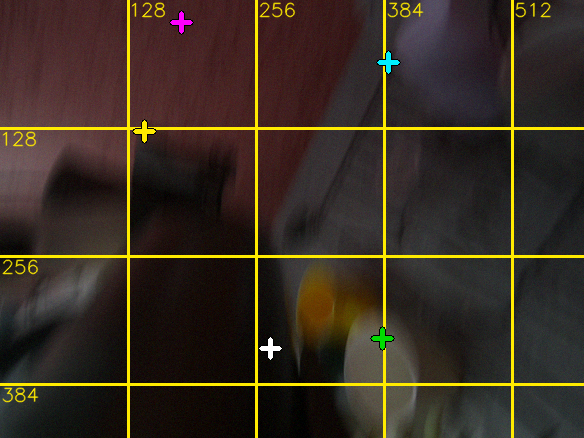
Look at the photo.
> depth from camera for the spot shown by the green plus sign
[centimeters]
28.7
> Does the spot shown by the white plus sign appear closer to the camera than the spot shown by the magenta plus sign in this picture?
Yes
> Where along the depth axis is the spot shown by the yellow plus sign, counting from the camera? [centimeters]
57.7
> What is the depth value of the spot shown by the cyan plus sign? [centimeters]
50.2
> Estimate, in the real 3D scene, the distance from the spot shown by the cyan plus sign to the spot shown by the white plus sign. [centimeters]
58.7
